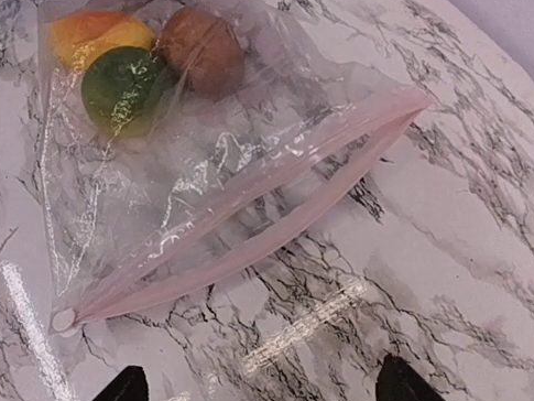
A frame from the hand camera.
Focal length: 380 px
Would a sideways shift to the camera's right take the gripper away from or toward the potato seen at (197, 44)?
Away from.
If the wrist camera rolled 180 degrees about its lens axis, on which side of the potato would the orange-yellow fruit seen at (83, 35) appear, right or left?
Right.
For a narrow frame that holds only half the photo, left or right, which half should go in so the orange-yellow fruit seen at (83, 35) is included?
Left.
